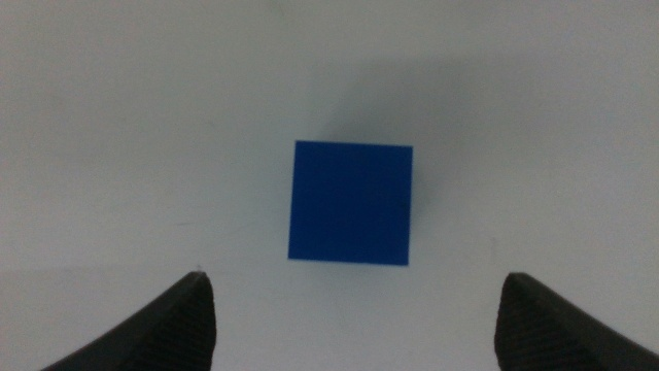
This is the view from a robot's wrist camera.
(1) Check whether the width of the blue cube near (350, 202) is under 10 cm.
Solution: yes
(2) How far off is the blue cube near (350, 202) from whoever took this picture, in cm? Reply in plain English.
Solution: The camera is separated from the blue cube near (350, 202) by 18.7 cm.
